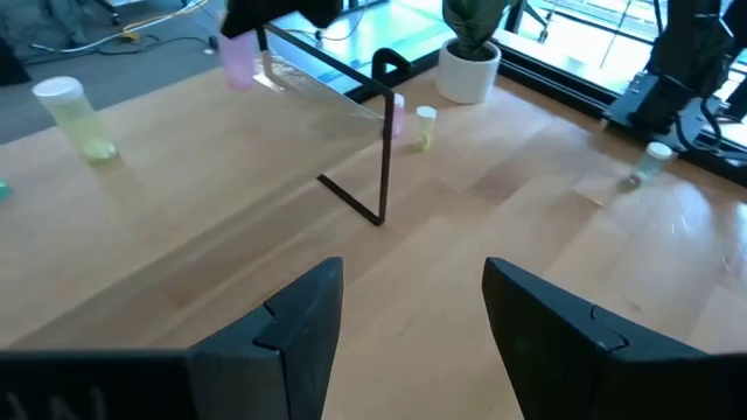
claw alignment to the white-topped bottle at x=61, y=93 (millimeters): left: 232 and up: 45
the white-topped bottle at x=61, y=93 forward distance from tips along the approach axis (millimeters): 177
